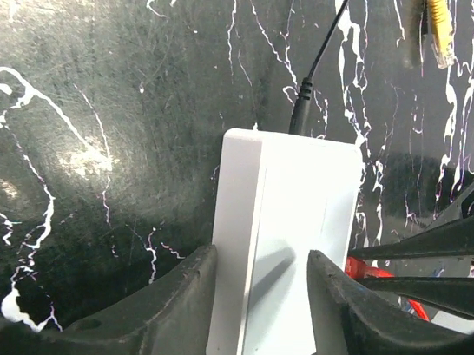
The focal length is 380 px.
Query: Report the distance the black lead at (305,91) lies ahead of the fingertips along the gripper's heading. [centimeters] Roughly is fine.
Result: 7 centimeters
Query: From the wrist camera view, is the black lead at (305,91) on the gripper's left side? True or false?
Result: False
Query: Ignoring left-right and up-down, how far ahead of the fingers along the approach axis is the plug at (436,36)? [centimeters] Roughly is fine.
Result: 16 centimeters
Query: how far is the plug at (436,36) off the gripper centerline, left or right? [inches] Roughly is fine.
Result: 4 inches right
